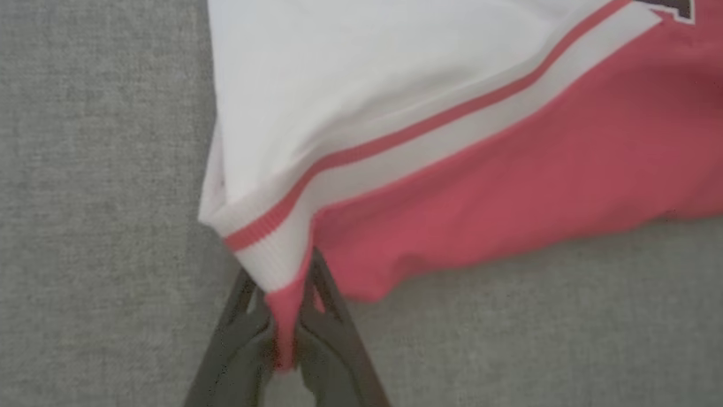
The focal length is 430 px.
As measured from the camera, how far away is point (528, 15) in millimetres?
140

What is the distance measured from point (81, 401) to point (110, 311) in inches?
0.88

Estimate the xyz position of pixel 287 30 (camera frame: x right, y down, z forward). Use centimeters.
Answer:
(-2.0, -4.7, 11.7)

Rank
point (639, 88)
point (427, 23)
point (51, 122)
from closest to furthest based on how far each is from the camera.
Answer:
point (51, 122)
point (427, 23)
point (639, 88)

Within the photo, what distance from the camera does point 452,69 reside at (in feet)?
0.41

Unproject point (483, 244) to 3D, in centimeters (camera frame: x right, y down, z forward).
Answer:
(3.3, 1.2, 12.8)

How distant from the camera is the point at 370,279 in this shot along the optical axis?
113 mm

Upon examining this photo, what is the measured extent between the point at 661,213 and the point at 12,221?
0.633ft

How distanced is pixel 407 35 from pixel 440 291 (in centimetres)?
7.2

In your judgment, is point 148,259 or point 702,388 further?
point 702,388

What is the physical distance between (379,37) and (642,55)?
0.09 m

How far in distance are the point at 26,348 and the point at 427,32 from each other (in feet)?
0.43

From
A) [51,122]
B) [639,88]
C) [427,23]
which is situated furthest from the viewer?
[639,88]

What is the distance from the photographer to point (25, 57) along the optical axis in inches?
3.96

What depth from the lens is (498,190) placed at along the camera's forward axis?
132 millimetres

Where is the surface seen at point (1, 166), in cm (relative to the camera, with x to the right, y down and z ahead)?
(-8.9, -1.0, 9.3)

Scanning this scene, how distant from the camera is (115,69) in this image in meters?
0.11

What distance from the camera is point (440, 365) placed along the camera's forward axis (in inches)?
4.92

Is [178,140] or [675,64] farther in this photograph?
[675,64]

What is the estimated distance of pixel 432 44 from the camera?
125 millimetres

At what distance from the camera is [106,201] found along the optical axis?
0.10m

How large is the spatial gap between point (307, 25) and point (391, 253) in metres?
0.07

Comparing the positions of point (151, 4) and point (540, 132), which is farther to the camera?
point (540, 132)
